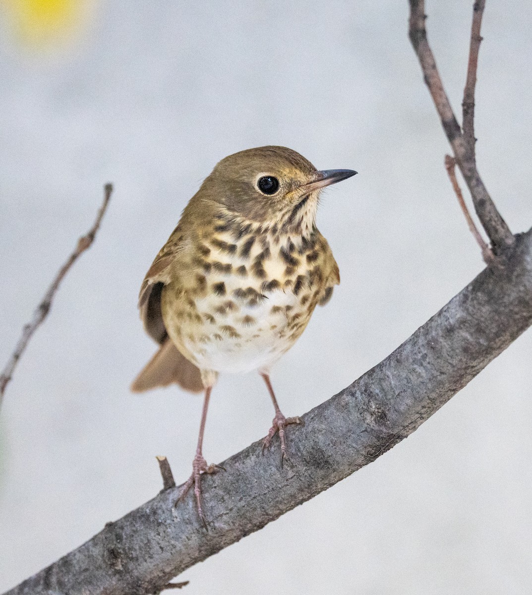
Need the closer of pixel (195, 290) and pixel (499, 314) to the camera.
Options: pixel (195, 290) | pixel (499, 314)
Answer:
pixel (499, 314)
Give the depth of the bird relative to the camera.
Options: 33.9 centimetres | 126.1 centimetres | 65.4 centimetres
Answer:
33.9 centimetres
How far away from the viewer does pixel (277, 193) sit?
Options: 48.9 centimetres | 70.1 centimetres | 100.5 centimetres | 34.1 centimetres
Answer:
34.1 centimetres
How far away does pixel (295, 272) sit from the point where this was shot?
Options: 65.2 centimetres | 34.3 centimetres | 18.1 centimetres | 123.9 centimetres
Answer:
34.3 centimetres
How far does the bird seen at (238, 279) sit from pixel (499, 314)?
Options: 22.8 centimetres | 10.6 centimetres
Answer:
10.6 centimetres
